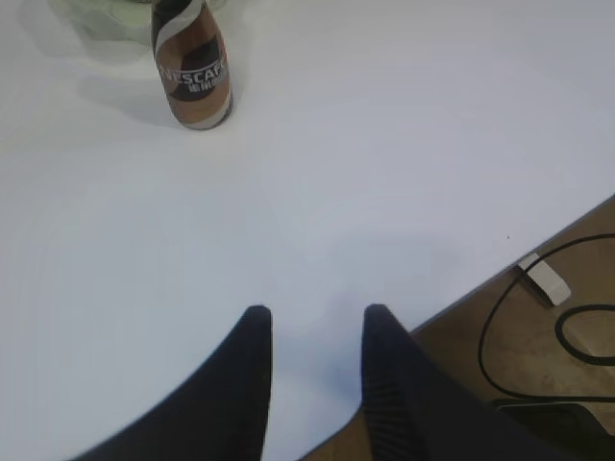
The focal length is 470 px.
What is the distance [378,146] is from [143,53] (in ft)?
0.868

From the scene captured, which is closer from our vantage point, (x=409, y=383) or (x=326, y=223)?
(x=409, y=383)

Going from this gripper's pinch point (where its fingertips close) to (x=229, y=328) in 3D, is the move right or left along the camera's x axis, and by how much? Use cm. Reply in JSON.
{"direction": "left", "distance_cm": 5.9}

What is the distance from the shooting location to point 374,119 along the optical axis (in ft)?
1.471

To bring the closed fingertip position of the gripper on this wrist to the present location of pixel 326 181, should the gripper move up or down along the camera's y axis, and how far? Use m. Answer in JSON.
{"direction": "up", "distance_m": 0.060}

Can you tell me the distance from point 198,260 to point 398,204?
17.0 centimetres

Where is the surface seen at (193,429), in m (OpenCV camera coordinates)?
(-0.016, 0.031, 0.068)

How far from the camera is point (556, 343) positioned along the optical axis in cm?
107.2

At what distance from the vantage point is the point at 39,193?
39.9 centimetres

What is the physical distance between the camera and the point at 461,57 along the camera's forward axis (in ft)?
1.627

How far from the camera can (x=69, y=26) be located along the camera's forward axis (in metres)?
0.513

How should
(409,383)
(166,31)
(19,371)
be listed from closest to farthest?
1. (409,383)
2. (19,371)
3. (166,31)

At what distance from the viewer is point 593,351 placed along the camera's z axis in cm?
106.5

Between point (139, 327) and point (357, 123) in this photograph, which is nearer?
point (139, 327)

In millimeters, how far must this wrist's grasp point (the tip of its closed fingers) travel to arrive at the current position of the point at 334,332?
225

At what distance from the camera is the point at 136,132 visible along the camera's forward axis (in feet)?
1.436

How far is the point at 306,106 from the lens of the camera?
457 millimetres

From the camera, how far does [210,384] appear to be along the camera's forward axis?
0.082 metres

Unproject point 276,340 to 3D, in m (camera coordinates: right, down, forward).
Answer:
(-0.023, 0.089, 0.335)

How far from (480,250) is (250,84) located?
0.270 metres

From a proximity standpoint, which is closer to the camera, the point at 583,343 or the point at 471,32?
the point at 471,32

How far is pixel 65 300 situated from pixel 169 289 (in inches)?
2.91

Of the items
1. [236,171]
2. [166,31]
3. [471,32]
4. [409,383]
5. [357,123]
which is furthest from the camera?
[471,32]

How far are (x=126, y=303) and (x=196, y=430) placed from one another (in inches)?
12.02

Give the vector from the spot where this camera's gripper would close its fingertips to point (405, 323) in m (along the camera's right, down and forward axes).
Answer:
(0.069, 0.047, 0.223)

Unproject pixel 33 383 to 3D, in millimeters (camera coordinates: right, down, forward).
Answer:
(-183, 112, 317)

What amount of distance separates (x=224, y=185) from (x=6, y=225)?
174 millimetres
